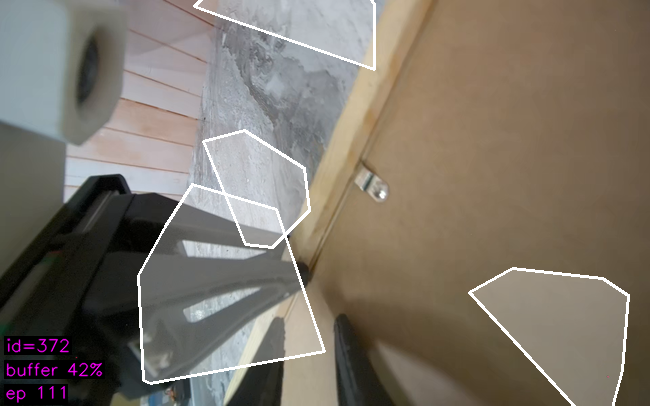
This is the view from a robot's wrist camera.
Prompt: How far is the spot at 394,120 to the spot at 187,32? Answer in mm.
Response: 545 millimetres

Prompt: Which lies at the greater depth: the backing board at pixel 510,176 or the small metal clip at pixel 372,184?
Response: The small metal clip

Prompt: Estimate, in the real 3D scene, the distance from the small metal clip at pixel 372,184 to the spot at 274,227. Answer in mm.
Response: 105 millimetres

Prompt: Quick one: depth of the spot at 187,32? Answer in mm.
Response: 456 millimetres

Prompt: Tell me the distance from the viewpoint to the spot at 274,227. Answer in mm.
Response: 176 millimetres

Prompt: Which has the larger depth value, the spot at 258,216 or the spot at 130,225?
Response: The spot at 258,216

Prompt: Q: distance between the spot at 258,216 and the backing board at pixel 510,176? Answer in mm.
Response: 173 millimetres

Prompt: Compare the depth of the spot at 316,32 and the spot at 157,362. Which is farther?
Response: The spot at 316,32

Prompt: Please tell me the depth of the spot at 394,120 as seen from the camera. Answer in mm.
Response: 82 millimetres

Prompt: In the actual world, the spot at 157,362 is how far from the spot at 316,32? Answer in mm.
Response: 184 millimetres

